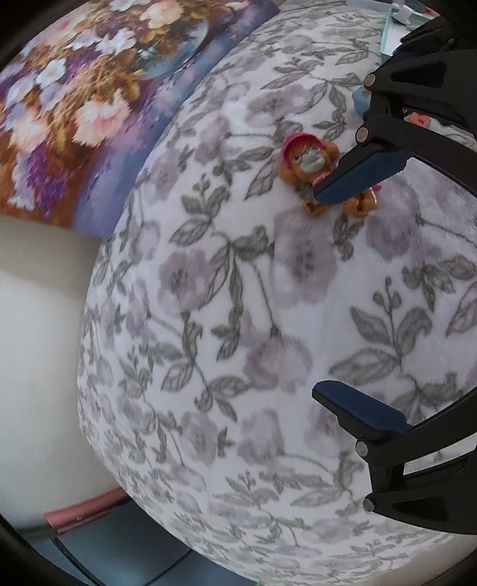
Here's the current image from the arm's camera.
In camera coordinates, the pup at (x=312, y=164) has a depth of 0.131m.
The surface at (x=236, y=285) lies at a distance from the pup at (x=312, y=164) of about 0.111m.
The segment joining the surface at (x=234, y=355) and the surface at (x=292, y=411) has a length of 0.067m.
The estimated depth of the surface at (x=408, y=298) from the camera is 0.128m.
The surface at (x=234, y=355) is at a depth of 0.184m.
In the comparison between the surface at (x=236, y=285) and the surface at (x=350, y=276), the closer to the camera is the surface at (x=350, y=276).
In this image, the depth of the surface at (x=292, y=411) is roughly 0.160m.
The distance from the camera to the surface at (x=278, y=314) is 0.168m.
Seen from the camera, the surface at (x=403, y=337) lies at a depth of 0.129m.
